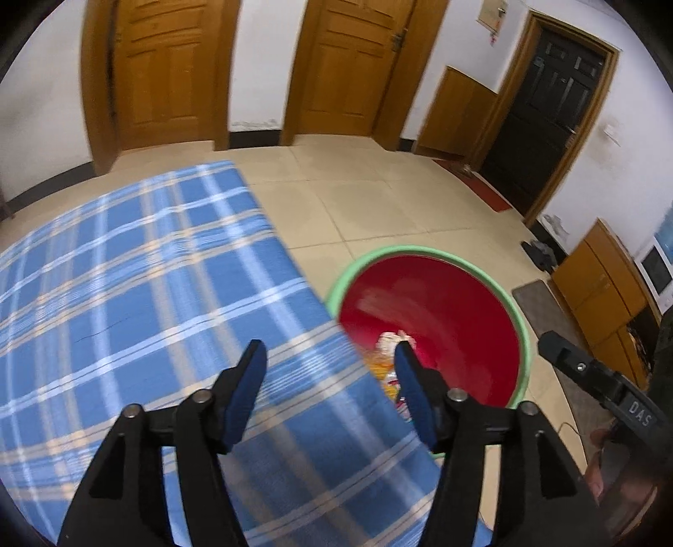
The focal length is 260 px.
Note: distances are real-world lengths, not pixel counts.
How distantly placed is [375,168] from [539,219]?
1488 millimetres

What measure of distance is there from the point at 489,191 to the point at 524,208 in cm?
38.2

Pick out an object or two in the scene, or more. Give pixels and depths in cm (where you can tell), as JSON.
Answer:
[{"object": "cabinet", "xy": [602, 286]}, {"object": "blue plaid cloth", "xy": [126, 294], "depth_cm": 17.1}]

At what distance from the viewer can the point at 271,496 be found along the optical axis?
111 mm

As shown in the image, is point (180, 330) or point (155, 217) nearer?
point (180, 330)

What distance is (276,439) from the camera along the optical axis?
0.450 feet

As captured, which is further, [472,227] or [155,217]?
[472,227]

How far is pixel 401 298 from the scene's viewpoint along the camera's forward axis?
1.262 ft

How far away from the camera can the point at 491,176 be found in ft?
6.991

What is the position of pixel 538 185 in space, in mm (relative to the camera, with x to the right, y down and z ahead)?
(1837, -828, 1663)

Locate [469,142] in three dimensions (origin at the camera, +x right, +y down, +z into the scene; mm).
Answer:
(1361, -1354, 2059)

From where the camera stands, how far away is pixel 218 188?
0.283 m

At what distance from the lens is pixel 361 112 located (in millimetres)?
1835

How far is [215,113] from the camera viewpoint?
1222mm

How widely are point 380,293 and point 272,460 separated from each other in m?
0.273

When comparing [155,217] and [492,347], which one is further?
[492,347]

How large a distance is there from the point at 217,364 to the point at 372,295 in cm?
24.1

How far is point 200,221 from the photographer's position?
0.795 feet
